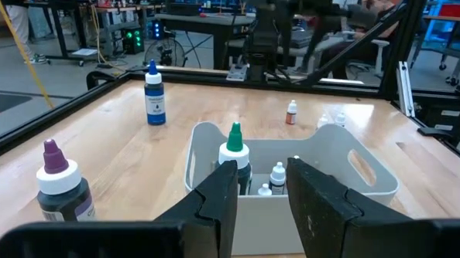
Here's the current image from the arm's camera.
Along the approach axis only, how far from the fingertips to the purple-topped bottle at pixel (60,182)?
That'd be 5.8 centimetres.

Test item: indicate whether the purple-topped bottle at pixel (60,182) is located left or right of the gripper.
That's left.

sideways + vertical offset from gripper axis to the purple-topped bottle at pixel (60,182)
Shift 13.9 centimetres left and 4.9 centimetres down.

